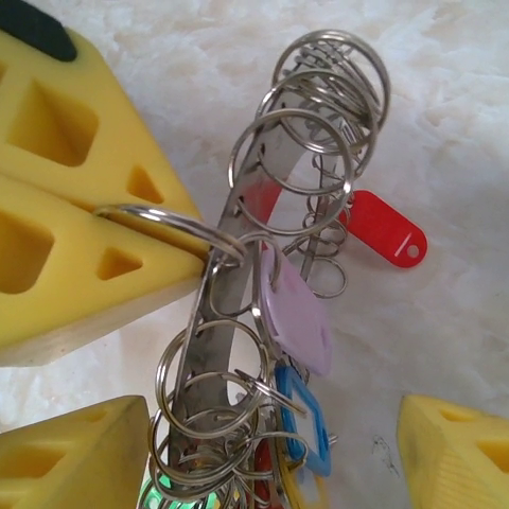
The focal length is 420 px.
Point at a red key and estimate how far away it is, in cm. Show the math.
Pixel: (375, 223)
Edge pixels: (352, 206), (423, 258)
Span in pixels = √((423 − 352)² + (258 − 206)²) = 88 px
Actual span ≈ 4.3 cm
Depth = focal length × actual span / span in pixels = 420 × 4.3 / 88 = 20.5 cm
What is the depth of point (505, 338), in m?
0.180
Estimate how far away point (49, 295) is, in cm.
5.5
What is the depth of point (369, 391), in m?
0.182
